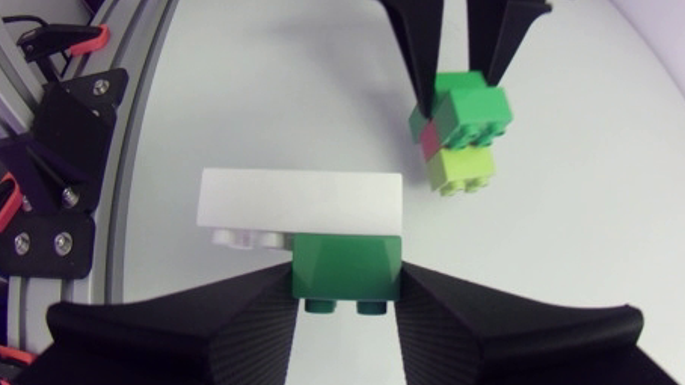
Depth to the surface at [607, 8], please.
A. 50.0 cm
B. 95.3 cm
A
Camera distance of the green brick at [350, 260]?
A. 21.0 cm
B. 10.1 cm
B
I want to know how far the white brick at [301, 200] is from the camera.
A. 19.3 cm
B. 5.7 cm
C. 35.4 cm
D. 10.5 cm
D
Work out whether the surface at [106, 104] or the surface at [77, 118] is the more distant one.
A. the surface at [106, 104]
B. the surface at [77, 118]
A
